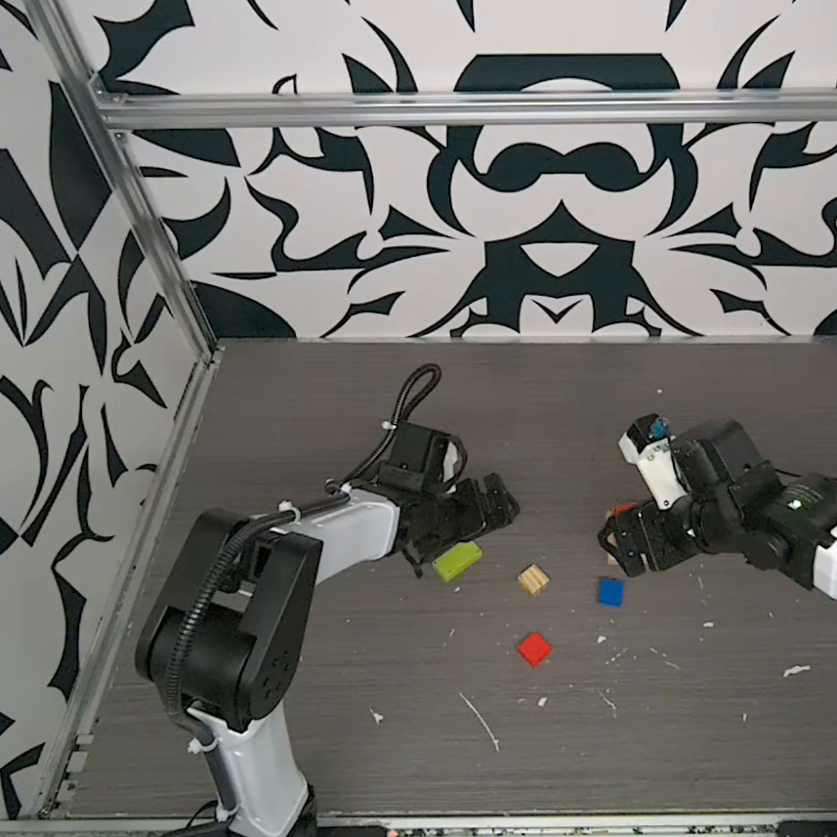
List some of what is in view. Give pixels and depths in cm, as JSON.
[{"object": "dark blue cube block", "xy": [614, 592], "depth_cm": 94.9}, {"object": "ribbed natural wood square block", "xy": [532, 578], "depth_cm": 94.9}, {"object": "aluminium corner frame post", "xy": [181, 280], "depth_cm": 116.7}, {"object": "small red cube block", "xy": [534, 648], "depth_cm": 89.6}]
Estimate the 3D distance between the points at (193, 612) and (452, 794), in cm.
48.0
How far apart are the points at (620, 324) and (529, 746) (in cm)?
69.9
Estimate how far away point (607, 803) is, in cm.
79.5
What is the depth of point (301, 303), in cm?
122.2
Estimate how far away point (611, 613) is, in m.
0.93
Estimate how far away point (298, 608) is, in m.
0.53
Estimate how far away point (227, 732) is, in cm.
52.4
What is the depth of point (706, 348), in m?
1.27
